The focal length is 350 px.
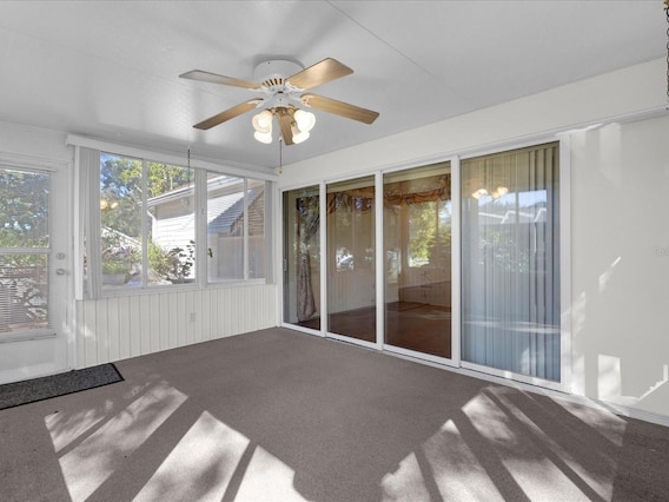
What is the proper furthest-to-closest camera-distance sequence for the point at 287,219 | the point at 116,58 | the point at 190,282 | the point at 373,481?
the point at 287,219, the point at 190,282, the point at 116,58, the point at 373,481

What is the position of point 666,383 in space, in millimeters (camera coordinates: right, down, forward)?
(2346, 940, 2592)

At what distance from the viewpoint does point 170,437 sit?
2315mm

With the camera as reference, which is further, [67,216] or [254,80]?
[67,216]

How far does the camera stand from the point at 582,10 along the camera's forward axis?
2027mm

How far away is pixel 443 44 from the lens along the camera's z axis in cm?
231

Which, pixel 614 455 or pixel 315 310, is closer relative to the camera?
pixel 614 455

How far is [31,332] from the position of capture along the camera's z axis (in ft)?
11.4

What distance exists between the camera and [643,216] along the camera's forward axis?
8.79 feet

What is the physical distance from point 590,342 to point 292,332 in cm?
359

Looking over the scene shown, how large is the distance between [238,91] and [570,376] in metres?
3.58

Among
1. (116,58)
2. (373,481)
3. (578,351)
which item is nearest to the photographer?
(373,481)

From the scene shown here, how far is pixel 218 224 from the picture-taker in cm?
492

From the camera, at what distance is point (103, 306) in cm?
384

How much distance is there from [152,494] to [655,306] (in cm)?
347

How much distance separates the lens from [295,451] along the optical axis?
2178 mm

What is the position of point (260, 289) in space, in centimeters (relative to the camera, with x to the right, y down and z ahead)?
(-115, 59, 541)

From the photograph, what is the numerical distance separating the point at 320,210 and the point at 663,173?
352 cm

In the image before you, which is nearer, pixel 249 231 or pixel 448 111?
pixel 448 111

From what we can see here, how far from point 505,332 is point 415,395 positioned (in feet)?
3.61

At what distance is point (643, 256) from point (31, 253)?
213 inches

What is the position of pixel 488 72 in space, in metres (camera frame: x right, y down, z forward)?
(1.15, -1.34, 2.70)

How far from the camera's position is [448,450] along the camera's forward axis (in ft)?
7.28
